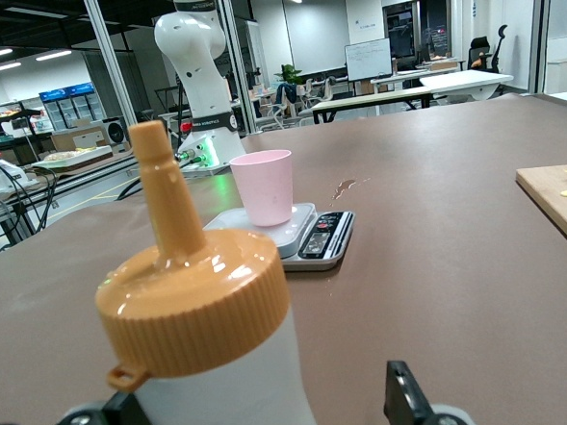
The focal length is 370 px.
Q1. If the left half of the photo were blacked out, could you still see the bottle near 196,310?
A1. No

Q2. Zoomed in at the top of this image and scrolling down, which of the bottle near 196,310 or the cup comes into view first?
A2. The cup

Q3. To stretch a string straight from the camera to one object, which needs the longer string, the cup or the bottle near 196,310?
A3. The cup

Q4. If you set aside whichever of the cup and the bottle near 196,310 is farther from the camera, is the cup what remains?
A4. No

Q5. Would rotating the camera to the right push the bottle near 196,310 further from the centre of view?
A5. Yes

